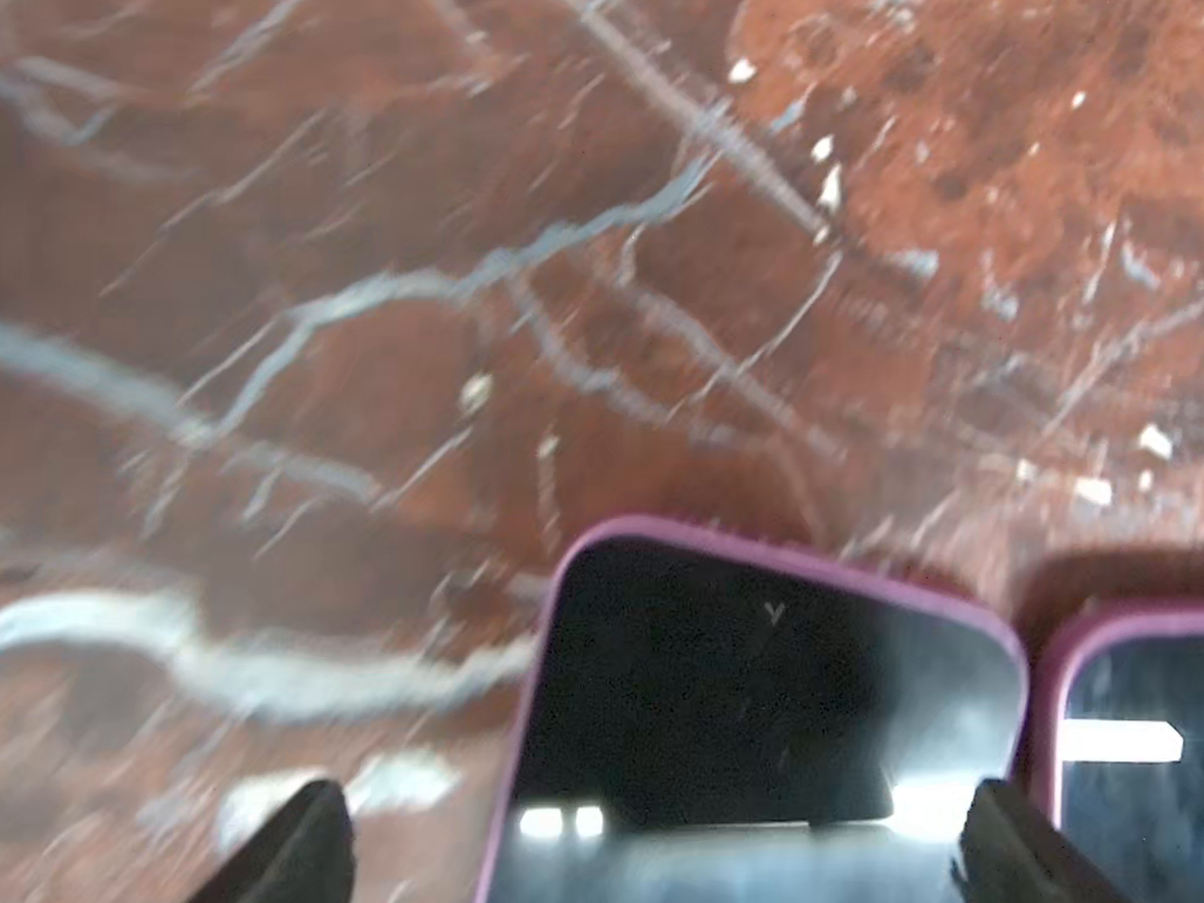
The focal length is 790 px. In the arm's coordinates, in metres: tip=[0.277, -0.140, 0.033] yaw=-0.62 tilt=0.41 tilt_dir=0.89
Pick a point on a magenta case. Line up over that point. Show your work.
Magenta case: at (633, 526)
Where the gripper would land: (653, 737)
Offset right in the picture ≈ -0.002 m
Offset up in the picture ≈ 0.029 m
Picture right, in the arm's axes = (cos(yaw), sin(yaw)) = (cos(-0.62), sin(-0.62)) = (0.814, -0.581)
Picture up, in the arm's axes = (-sin(yaw), cos(yaw)) = (0.581, 0.814)
Move = offset right * picture right + offset up * picture up = -0.002 * (0.814, -0.581) + 0.029 * (0.581, 0.814) = (0.015, 0.025) m
Goal = tip + move = (0.277, -0.140) + (0.015, 0.025) = (0.292, -0.115) m
Length of the move = sqrt(0.015^2 + 0.025^2) = 0.029 m
Already lined up (within 0.02 m)? 0.029 >= 0.02, so no
